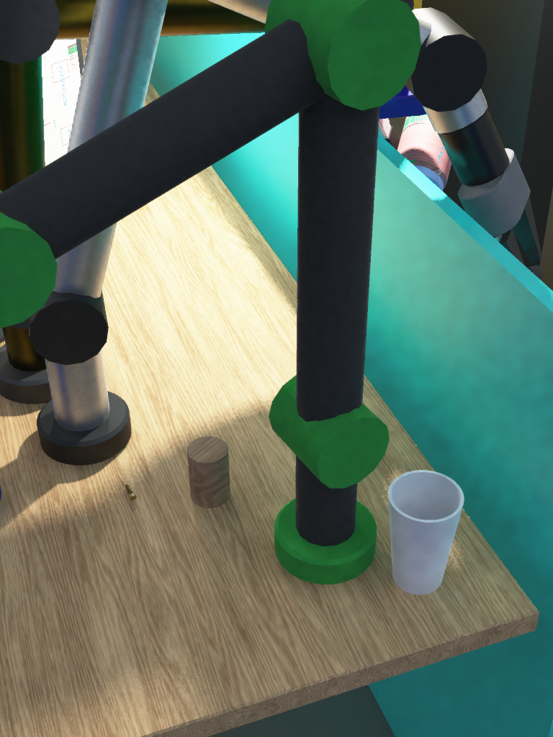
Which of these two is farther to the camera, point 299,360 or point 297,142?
point 297,142

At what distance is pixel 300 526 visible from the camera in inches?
39.49

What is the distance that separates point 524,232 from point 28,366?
0.61 m

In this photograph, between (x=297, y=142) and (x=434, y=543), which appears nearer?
(x=434, y=543)

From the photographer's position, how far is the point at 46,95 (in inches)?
53.70

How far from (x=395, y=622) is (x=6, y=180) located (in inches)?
24.08

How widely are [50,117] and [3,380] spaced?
15.28 inches

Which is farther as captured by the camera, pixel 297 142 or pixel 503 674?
pixel 297 142

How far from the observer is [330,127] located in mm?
743

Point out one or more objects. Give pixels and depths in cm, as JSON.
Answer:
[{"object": "cup", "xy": [419, 537], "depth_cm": 93.7}]

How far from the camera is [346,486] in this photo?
939 mm

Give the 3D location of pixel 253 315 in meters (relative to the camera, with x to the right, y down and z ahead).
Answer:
(-0.031, -0.072, 1.394)

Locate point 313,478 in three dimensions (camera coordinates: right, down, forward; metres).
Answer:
(0.035, 0.103, 0.952)

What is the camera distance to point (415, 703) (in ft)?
4.89

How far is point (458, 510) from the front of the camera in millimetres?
933

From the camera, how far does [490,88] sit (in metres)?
1.99

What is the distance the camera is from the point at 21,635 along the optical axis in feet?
3.15

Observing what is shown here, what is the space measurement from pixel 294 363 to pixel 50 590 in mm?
450
